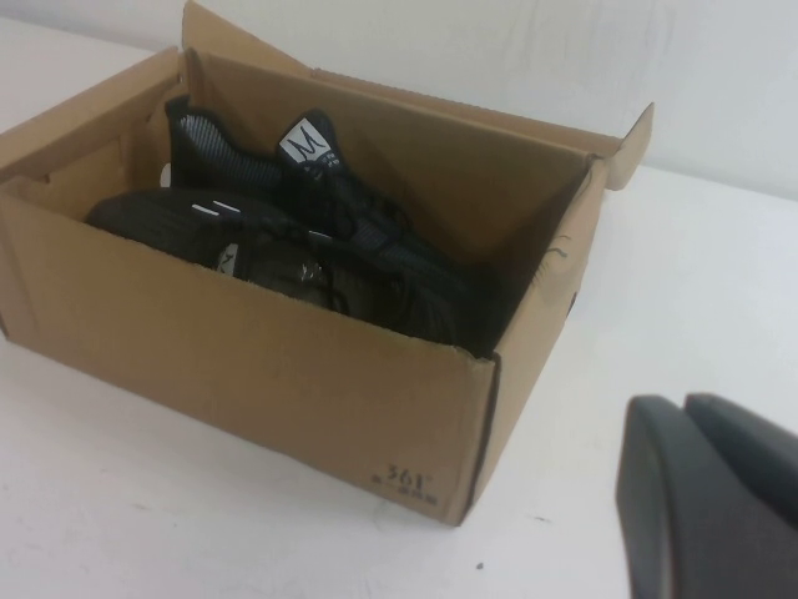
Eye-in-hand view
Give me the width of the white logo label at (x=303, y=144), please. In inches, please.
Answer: 1.0 in
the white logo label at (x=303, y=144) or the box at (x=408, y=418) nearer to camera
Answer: the box
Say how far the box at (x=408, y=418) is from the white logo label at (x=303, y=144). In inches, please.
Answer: 8.4 in
